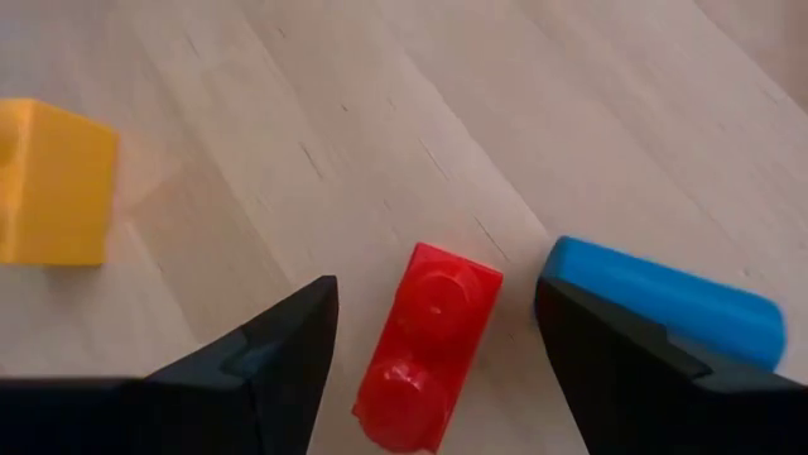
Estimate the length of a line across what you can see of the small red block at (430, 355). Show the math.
Physical size ~ 2.9 cm
Opposite edges: (380, 336), (467, 370)
Size in the image = sqrt((467 - 380)**2 + (370 - 336)**2) = 93 px
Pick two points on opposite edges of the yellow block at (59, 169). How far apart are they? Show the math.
Physical size ~ 6.3 cm
Opposite edges: (59, 109), (59, 264)
Size in the image = 264 - 109 = 155 px
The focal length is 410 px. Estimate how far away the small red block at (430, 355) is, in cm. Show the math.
Depth = focal length * physical size / size in the image = 410 * 2.9 / 93 = 12.8 cm
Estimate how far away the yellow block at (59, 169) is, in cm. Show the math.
Depth = focal length * physical size / size in the image = 410 * 6.3 / 155 = 16.7 cm
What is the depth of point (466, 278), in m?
0.123
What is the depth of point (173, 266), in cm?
17.8
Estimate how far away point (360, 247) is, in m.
0.163
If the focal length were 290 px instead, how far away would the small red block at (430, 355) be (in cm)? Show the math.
Depth = focal length * physical size / size in the image = 290 * 2.9 / 93 = 9.0 cm
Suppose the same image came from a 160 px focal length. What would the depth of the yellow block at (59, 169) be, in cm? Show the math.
Depth = focal length * physical size / size in the image = 160 * 6.3 / 155 = 6.5 cm
